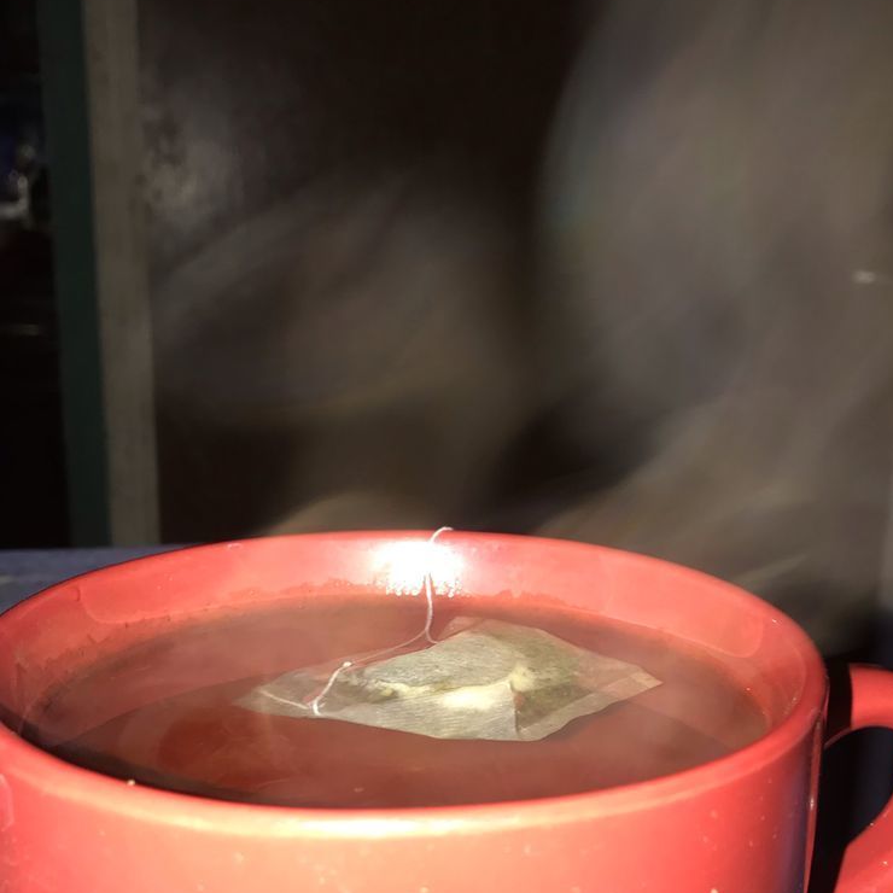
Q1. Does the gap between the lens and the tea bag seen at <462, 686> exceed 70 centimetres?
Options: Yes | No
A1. No

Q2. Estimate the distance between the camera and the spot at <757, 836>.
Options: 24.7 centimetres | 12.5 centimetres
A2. 24.7 centimetres

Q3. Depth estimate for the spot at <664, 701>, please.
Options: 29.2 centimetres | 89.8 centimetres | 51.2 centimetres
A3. 29.2 centimetres

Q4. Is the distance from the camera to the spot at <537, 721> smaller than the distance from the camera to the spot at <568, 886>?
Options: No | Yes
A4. No

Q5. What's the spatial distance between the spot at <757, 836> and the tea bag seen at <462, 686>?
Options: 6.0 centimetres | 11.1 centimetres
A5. 6.0 centimetres

